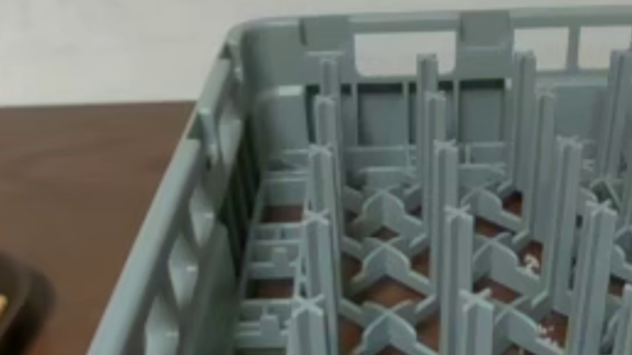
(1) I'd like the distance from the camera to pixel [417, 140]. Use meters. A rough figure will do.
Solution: 0.46m.
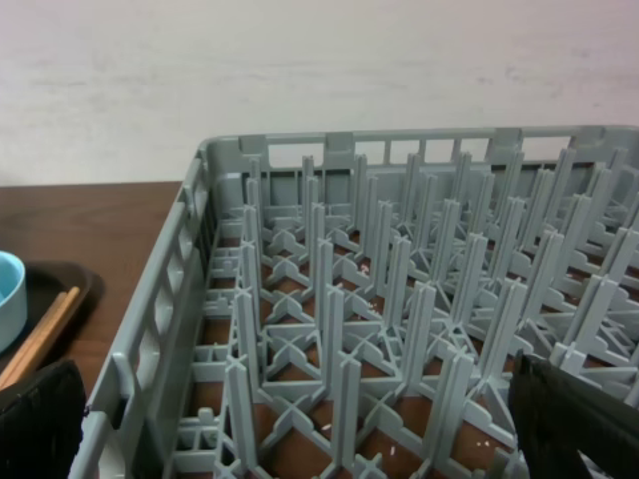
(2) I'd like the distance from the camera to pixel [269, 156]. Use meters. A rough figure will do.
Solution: 0.50m.
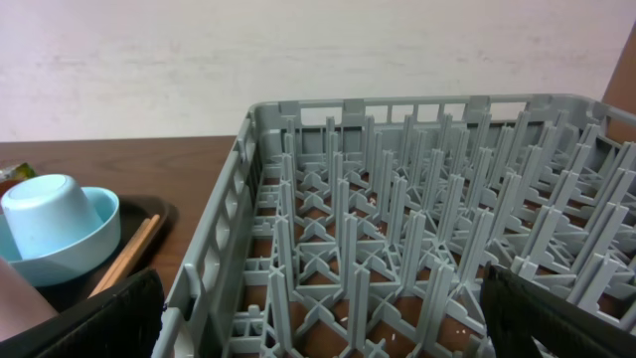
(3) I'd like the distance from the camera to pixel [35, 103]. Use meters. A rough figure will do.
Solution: 0.58m.
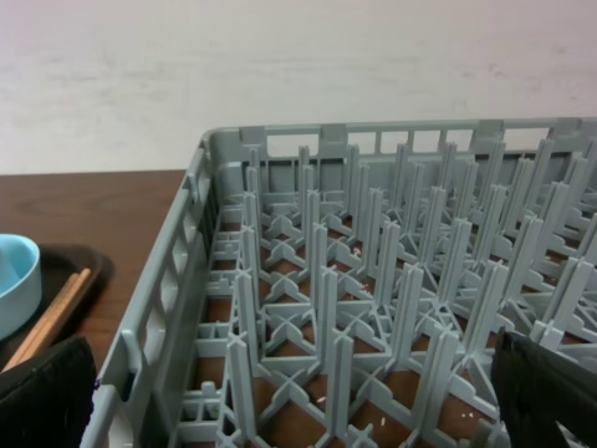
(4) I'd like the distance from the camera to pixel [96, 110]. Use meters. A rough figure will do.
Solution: 0.55m.
